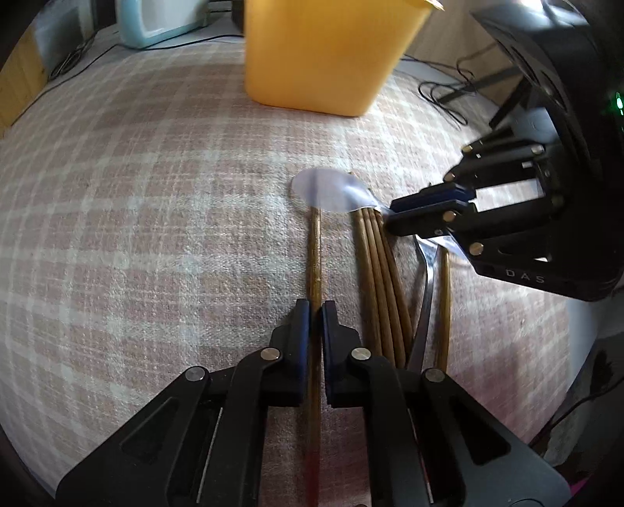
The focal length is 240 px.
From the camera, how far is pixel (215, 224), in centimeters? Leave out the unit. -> 13.2
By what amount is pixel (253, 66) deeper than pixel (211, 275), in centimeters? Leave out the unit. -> 2.2
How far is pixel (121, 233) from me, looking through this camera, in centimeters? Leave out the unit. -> 11.4
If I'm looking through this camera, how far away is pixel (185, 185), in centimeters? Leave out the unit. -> 13.6
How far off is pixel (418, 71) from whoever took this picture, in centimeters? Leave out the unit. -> 31.6
